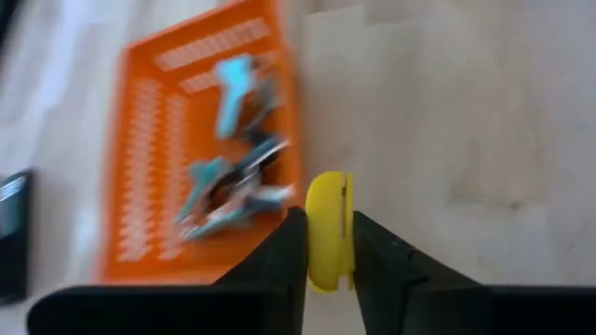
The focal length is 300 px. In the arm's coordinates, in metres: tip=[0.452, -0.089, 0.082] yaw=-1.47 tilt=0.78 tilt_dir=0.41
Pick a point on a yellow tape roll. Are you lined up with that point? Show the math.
Yellow tape roll: pixel (326, 223)
Where the gripper would land if lowered vertically: (328, 222)
Error right in the picture ~ 0.003 m
Error up in the picture ~ -0.003 m
Picture right, in the arm's axes = (cos(yaw), sin(yaw)) = (cos(-1.47), sin(-1.47)) = (0.101, -0.995)
Picture up, in the arm's axes = (-sin(yaw), cos(yaw)) = (0.995, 0.101)
Move = error right * picture right + error up * picture up = 0.003 * (0.101, -0.995) + (-0.003) * (0.995, 0.101) = (-0.003, -0.003) m
Target = tip + move = (0.452, -0.089) + (-0.003, -0.003) = (0.449, -0.092) m
Length of the move = sqrt((-0.003)**2 + (-0.003)**2) = 0.004 m
Lined up (within 0.02 m)? 0.004 < 0.02, so yes
